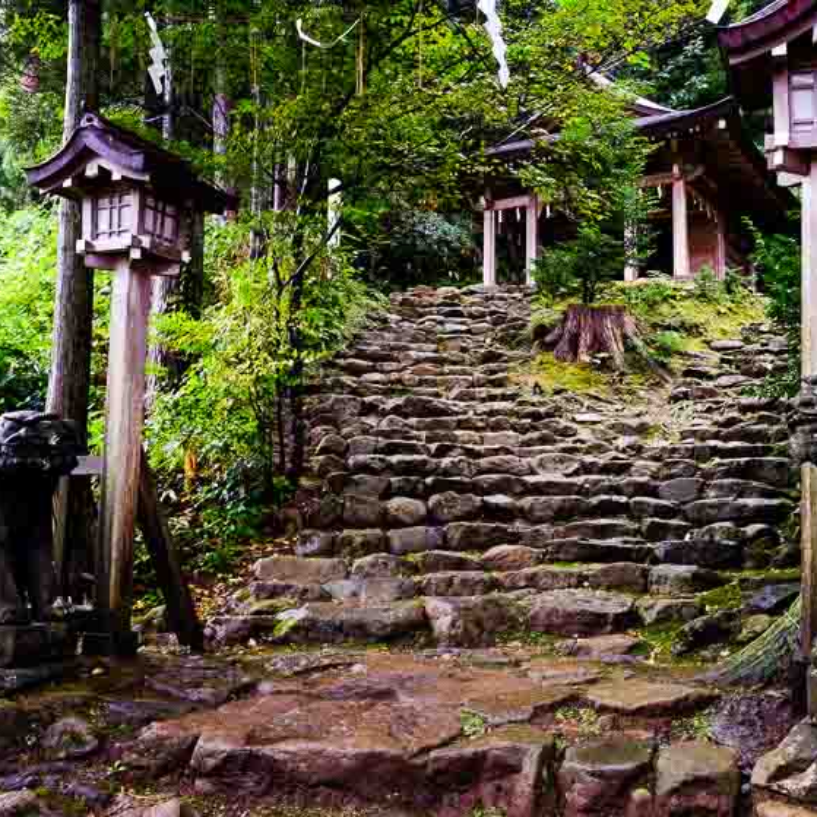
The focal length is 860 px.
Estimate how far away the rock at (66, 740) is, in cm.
390.2
